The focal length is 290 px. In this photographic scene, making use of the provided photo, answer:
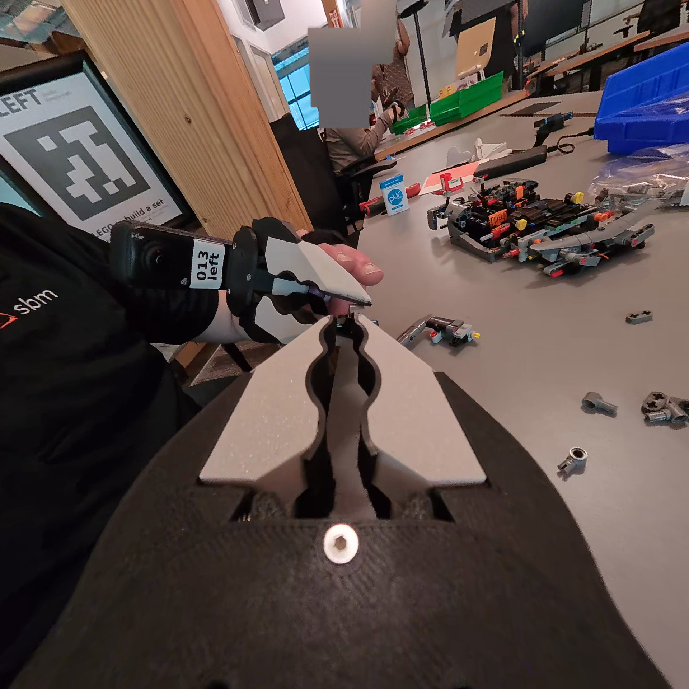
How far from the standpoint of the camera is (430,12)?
4.89 metres

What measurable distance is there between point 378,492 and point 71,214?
2.478ft

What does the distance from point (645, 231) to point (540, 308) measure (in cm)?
11.1

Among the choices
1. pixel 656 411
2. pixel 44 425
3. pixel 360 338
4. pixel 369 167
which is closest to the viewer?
pixel 360 338

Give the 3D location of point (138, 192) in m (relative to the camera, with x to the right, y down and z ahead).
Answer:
(-0.446, -0.329, 0.626)

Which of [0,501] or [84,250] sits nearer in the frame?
[0,501]

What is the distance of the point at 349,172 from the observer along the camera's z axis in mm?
1735

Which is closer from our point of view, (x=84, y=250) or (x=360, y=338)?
(x=360, y=338)

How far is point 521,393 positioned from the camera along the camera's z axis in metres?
0.20

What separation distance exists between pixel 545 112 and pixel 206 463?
4.568ft

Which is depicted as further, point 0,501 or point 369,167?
point 369,167

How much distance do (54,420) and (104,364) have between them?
0.07 meters

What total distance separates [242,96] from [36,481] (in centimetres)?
63.8

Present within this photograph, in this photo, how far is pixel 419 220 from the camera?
575mm

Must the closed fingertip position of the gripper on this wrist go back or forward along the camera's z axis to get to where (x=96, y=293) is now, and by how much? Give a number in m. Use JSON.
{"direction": "forward", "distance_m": 0.146}

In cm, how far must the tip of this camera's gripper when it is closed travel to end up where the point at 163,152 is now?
60.9

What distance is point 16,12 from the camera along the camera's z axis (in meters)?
2.45

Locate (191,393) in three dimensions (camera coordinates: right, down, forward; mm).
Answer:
(-342, 108, 644)

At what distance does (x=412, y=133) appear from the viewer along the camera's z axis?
1730 millimetres

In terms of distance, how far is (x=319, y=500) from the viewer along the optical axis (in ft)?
0.65

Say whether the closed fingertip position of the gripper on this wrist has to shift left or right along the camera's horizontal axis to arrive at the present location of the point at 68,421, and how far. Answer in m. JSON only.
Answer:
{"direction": "left", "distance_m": 0.217}

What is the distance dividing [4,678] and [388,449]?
0.972 ft

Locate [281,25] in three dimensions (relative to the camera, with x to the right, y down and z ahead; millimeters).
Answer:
(-1009, -5143, 4657)

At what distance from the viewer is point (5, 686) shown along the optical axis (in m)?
0.17

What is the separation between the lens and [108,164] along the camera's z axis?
1.916ft

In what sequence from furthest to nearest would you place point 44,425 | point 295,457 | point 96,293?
1. point 96,293
2. point 44,425
3. point 295,457

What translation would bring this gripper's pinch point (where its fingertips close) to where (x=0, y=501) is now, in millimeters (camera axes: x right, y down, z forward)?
(-217, 113, 29)
